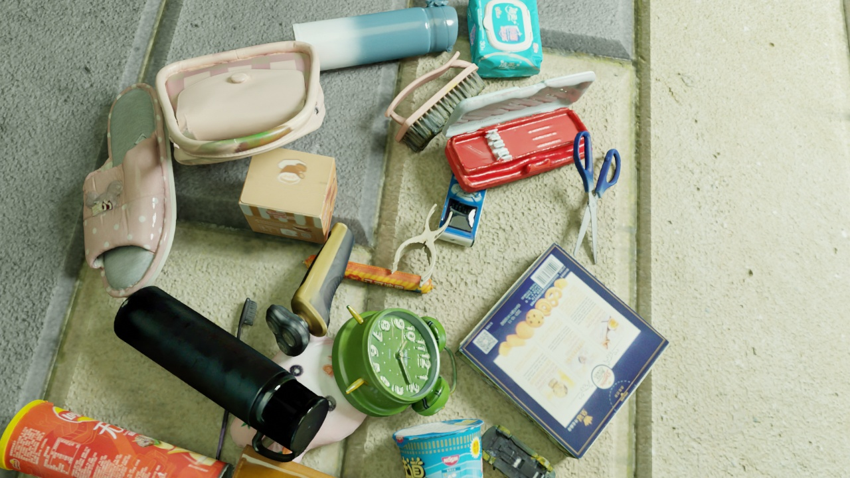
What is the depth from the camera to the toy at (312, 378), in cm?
67.0
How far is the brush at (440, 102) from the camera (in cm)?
79.6
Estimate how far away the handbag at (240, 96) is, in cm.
68.4
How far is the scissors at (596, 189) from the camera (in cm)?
78.2
